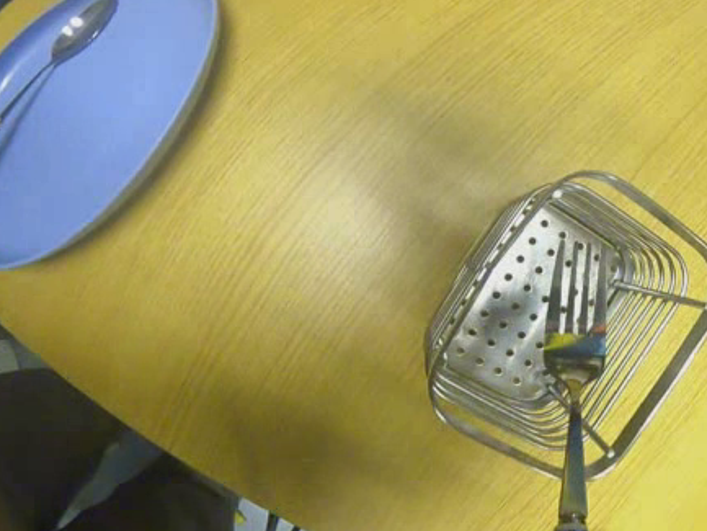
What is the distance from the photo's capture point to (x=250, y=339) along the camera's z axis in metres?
0.28

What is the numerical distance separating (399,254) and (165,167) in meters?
0.15

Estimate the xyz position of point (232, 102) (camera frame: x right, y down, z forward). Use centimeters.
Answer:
(-7.5, -10.6, 28.2)

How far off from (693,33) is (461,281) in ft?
0.73

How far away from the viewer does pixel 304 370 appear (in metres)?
0.28

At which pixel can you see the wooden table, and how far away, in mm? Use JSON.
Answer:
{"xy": [368, 131], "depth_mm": 273}

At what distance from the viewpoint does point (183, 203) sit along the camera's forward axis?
0.28m

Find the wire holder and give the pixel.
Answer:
[521, 301]

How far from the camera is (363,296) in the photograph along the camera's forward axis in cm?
27.3

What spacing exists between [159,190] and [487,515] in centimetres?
28.4

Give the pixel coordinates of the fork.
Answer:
[573, 459]

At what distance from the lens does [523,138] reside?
26.4cm

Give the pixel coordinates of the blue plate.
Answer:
(133, 115)

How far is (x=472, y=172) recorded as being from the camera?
0.876 feet

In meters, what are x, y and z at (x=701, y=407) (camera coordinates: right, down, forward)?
(0.200, 0.089, 0.251)

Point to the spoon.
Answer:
[8,115]

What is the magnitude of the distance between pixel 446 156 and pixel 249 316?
0.13 meters

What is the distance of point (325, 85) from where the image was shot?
276 mm

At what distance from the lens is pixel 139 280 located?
28.9cm
